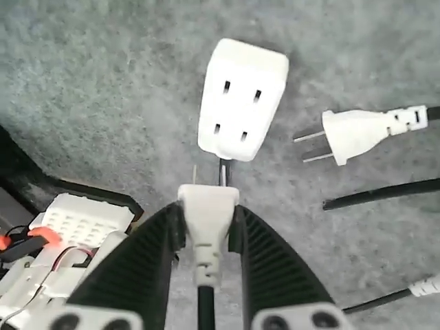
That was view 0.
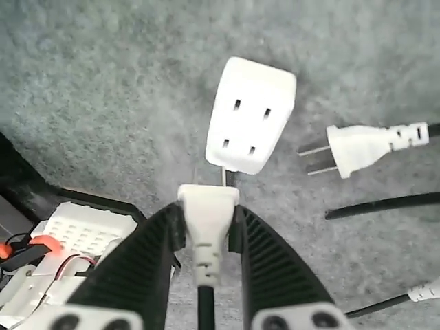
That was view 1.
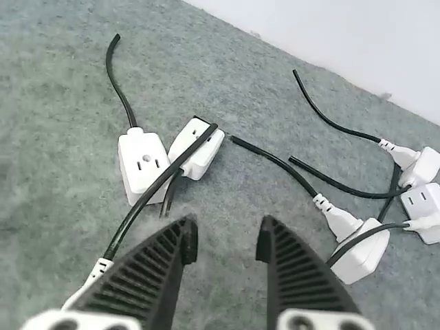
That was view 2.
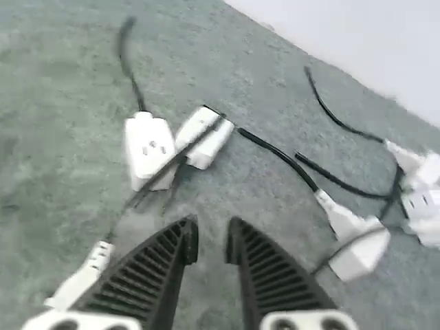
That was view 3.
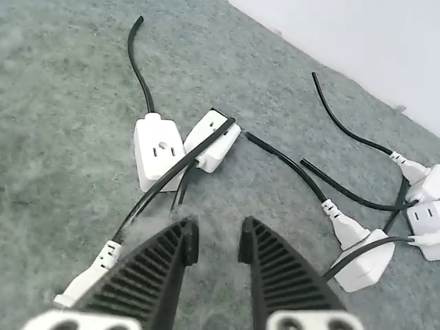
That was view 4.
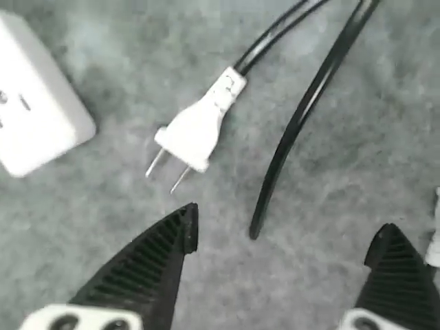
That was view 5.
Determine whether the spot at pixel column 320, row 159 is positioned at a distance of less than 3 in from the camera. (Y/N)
N

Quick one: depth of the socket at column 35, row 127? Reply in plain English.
Estimated at 4.3 in.

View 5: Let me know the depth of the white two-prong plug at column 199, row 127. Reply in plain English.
It's roughly 4.9 in from the lens.

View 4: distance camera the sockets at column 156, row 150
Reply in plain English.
The sockets at column 156, row 150 sits about 7.9 in away.

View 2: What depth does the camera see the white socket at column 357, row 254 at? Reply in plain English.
I'd say 8.2 in.

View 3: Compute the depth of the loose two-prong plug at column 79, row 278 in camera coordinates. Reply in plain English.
About 6.3 in from the camera.

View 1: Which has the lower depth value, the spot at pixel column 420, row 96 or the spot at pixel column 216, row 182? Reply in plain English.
The spot at pixel column 420, row 96 is nearer the lens.

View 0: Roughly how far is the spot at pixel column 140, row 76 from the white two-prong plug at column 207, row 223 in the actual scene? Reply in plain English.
3.1 in or so.

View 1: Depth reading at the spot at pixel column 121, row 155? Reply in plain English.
Maybe 7.3 in.

